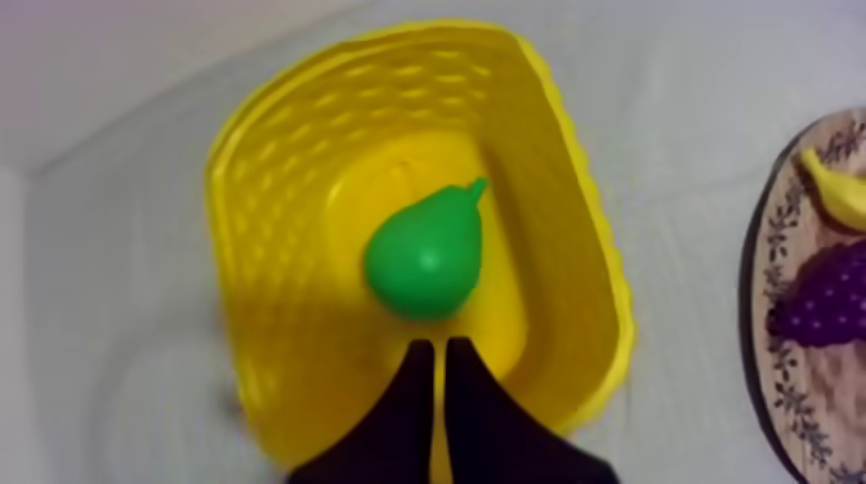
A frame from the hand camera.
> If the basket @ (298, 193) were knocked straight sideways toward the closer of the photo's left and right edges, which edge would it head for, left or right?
left
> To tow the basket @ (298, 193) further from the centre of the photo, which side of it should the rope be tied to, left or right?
left
